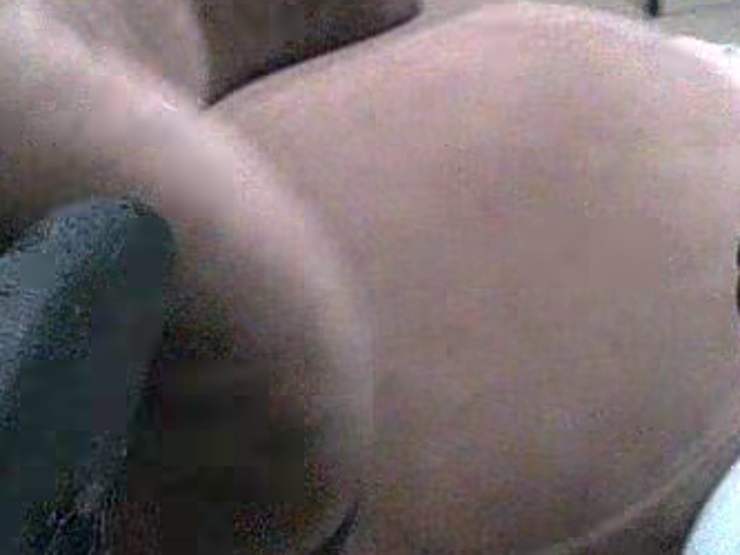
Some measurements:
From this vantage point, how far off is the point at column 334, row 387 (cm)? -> Around 38.1 centimetres
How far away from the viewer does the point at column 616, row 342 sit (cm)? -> Around 49.6 centimetres
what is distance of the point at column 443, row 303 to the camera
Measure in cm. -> Around 53.4 centimetres
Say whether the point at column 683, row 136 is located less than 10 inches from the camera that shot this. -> Nope
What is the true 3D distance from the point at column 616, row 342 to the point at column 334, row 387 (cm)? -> Around 18.7 centimetres
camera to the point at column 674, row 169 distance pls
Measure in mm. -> Around 598 millimetres
